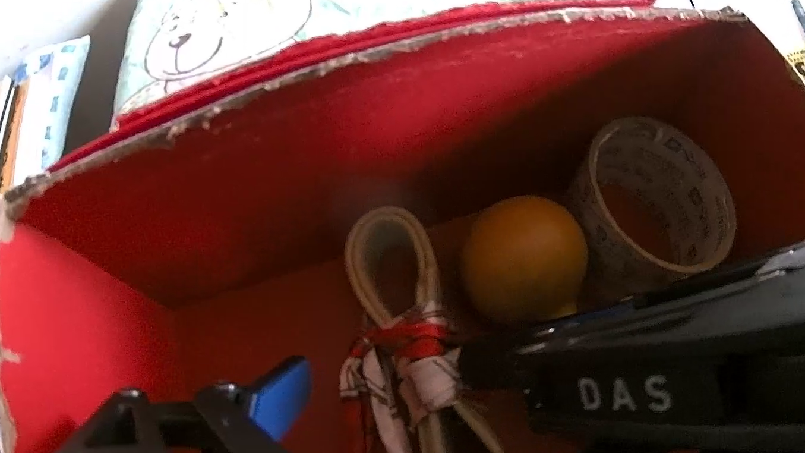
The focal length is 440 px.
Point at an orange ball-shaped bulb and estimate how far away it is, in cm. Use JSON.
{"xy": [522, 256], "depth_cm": 16.7}
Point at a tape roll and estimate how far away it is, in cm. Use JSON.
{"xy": [659, 199], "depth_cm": 22.5}
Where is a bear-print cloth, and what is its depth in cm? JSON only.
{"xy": [234, 21], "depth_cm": 28.9}
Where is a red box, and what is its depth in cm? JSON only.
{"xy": [97, 336], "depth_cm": 12.6}
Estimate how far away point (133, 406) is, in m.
0.079
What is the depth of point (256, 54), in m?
0.274
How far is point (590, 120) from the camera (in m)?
0.185
